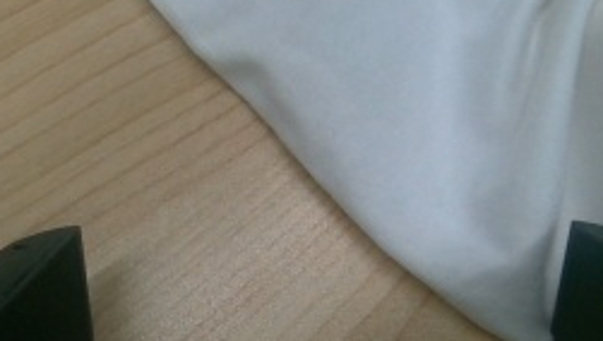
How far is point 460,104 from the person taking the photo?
12.3 cm

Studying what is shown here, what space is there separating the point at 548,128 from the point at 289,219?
62 millimetres

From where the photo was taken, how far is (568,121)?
12.3 centimetres

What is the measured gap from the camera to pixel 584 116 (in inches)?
4.86

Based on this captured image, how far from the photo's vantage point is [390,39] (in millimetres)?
130

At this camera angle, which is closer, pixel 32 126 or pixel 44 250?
pixel 44 250

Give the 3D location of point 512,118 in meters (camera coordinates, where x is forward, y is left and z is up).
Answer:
(0.122, -0.047, 0.011)

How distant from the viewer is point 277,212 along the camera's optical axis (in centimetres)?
11.0

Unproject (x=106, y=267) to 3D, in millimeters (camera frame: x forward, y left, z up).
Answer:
(102, 40, -20)

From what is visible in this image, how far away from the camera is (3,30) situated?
0.126 m

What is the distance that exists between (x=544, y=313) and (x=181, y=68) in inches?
3.72

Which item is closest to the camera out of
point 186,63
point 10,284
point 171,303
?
point 10,284

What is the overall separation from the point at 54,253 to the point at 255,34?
76 mm

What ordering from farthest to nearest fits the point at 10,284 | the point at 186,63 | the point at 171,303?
the point at 186,63, the point at 171,303, the point at 10,284

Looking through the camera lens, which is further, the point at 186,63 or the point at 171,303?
the point at 186,63

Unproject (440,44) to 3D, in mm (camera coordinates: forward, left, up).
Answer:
(130, -33, 30)

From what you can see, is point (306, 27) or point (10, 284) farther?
point (306, 27)

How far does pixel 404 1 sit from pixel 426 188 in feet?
0.167

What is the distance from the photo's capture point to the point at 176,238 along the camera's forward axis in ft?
0.347

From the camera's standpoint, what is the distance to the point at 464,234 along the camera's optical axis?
0.357 ft

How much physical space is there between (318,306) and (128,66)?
7.1 cm

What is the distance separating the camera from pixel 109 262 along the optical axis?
103mm

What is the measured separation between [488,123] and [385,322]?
0.169 feet
